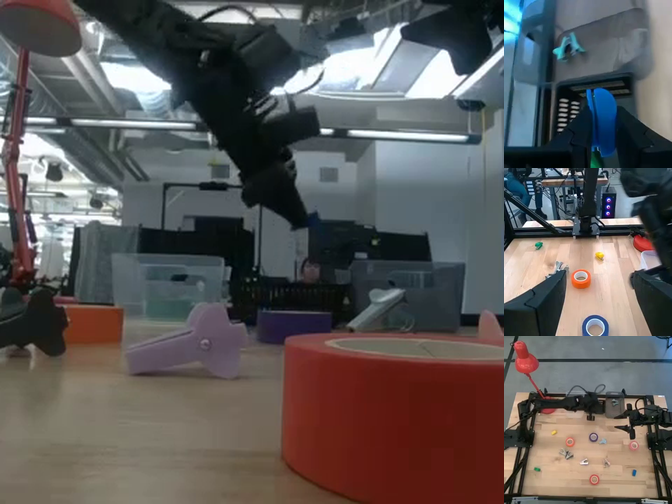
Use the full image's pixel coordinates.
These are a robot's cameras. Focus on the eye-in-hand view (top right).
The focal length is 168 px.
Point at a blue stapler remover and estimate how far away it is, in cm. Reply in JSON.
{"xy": [602, 119], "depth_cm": 9.3}
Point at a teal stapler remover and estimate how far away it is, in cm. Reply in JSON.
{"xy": [567, 47], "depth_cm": 29.7}
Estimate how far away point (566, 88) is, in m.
0.23
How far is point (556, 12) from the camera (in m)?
0.34
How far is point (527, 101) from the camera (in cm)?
152.6
